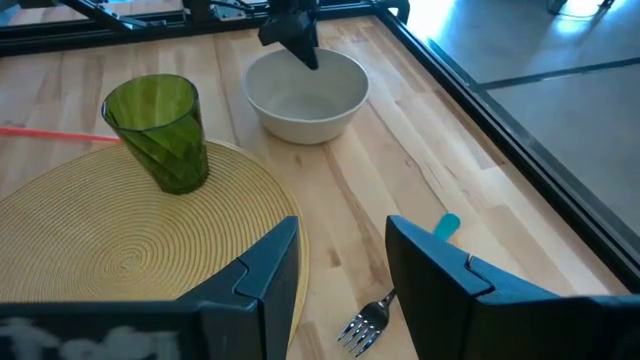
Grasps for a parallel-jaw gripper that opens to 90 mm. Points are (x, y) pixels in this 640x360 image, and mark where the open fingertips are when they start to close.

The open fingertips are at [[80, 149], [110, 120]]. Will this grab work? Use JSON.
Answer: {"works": false, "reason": "finger_hits_object"}

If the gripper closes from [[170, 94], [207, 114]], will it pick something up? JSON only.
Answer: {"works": false, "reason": "too_narrow"}

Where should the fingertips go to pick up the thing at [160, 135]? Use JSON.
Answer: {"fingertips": [[133, 160], [211, 115]]}

